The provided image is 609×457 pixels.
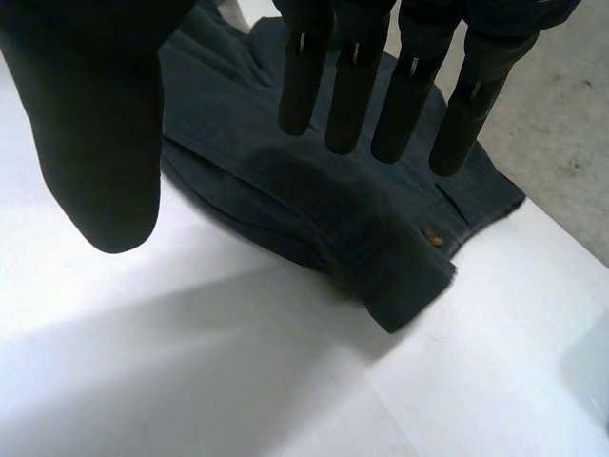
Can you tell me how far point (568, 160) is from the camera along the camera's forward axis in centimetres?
55.1

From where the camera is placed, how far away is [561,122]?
548mm

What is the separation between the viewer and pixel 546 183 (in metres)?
0.575

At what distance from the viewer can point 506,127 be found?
0.597 metres

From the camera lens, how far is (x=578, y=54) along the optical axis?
523 millimetres

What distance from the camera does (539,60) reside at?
1.812 feet
